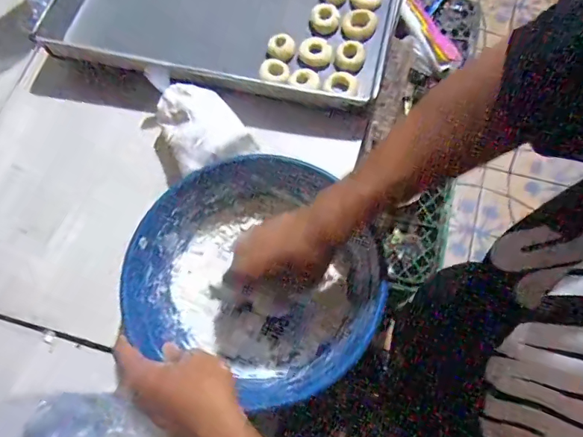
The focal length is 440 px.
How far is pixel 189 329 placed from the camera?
0.509m

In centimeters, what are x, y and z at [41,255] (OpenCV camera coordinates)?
(-31.6, 4.7, 57.7)

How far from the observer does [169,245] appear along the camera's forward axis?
507 mm

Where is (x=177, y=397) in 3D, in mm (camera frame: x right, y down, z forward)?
(-96, 151, 376)

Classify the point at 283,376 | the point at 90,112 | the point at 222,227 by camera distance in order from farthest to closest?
1. the point at 90,112
2. the point at 222,227
3. the point at 283,376

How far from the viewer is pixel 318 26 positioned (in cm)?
65.3

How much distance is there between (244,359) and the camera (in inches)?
19.41

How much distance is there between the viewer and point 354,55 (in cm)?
61.5

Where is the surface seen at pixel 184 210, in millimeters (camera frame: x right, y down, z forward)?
(-122, -9, 510)

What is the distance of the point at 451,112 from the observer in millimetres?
408

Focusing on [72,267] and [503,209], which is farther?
[503,209]

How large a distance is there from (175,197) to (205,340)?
165mm

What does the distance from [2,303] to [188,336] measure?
235 mm

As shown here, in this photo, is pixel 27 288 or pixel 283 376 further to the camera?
pixel 27 288

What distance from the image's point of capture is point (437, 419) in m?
0.372

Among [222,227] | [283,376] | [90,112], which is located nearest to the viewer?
[283,376]

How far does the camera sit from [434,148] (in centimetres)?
43.0

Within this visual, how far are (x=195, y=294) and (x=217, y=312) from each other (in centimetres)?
3.5

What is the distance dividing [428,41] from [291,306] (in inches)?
23.89

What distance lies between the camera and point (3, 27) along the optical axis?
2.428ft

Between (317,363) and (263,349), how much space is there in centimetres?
7.0

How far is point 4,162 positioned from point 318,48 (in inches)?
18.08

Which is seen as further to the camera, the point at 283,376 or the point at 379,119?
the point at 379,119
